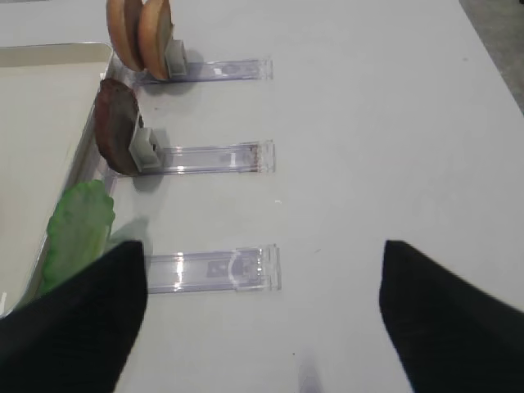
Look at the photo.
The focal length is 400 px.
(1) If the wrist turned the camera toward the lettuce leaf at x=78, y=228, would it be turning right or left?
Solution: left
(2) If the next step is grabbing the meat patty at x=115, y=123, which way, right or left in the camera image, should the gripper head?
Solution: left
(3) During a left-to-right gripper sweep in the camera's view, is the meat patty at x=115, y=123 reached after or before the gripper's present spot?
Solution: before
